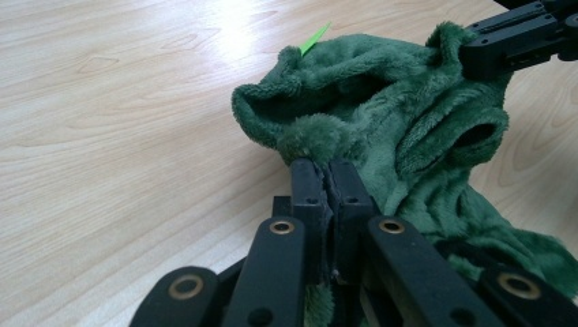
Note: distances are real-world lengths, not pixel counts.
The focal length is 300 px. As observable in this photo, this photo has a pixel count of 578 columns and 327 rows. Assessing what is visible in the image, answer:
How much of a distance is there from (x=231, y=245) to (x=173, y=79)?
151 millimetres

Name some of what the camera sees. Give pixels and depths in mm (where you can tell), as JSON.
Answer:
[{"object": "green plush garment", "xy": [411, 123], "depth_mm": 154}, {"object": "bright green pointed tag", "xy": [314, 38]}]

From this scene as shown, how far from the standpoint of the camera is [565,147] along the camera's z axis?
0.28m

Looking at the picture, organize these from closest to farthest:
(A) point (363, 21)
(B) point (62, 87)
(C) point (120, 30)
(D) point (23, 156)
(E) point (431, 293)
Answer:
(E) point (431, 293)
(D) point (23, 156)
(B) point (62, 87)
(C) point (120, 30)
(A) point (363, 21)

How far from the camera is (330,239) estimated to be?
0.276 feet

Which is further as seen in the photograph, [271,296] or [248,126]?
[248,126]

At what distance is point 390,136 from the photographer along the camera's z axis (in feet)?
0.48

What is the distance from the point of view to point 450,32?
15.4 centimetres

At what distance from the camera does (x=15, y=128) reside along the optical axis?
7.93 inches

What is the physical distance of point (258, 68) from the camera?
0.27 m

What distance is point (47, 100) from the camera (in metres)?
0.22

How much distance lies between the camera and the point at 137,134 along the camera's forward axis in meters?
0.21

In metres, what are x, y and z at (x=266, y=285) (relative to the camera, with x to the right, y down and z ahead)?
(-0.004, 0.022, 0.054)

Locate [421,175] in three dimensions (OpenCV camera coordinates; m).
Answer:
(0.075, 0.006, 0.166)

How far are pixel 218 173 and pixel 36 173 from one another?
0.373ft

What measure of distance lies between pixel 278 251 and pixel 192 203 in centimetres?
14.3

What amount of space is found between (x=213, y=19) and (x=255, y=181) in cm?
19.0

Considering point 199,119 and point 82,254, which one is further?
point 199,119
